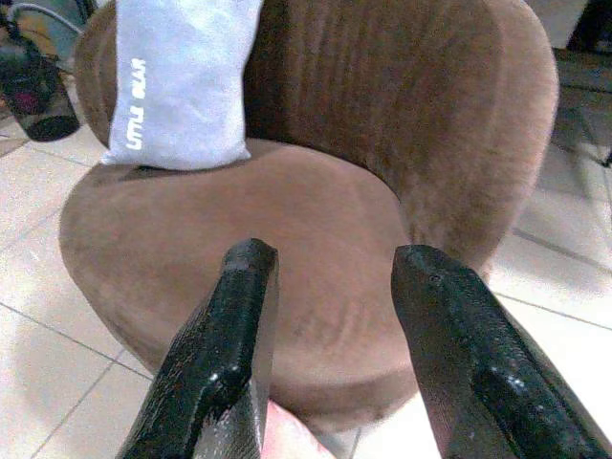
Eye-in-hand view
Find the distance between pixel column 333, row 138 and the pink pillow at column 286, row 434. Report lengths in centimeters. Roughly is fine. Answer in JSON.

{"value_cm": 55}

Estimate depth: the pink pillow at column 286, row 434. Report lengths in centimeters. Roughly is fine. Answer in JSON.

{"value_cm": 52}

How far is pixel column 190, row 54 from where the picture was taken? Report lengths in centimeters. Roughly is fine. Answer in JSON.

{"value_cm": 63}

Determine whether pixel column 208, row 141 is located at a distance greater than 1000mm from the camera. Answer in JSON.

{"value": false}

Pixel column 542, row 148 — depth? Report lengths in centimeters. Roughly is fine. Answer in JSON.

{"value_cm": 48}

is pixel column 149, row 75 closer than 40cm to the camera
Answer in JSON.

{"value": false}

